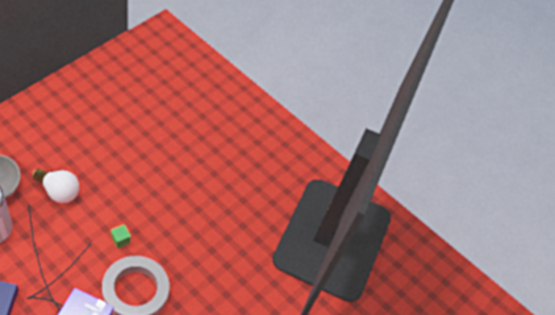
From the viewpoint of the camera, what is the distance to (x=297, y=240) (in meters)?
1.244

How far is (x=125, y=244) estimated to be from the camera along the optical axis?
3.867 feet

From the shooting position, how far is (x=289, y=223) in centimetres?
126.3

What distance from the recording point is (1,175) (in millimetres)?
1214

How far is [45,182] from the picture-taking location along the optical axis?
118.3 centimetres

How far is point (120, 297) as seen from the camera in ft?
3.682

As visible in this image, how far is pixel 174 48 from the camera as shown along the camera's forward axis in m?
1.487

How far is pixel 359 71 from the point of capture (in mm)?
2874

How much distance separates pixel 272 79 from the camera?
2768 mm
